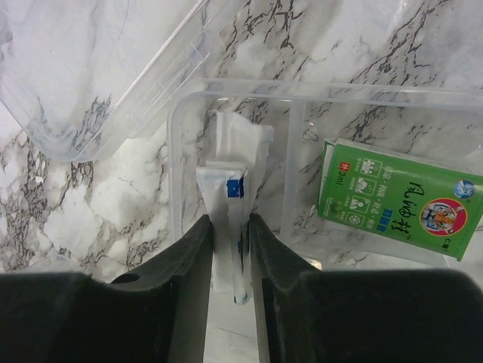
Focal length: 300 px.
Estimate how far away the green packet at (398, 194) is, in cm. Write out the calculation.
Real span ≈ 3.2 cm
Endpoints: (385, 236), (410, 156)
Span in pixels = sqrt((410 - 385)^2 + (236 - 156)^2) = 84 px
Distance from the camera = focal length * real span / span in pixels = 300 * 3.2 / 84 = 11.4 cm
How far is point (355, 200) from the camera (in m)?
0.118
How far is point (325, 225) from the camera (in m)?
0.148
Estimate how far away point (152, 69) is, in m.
0.159
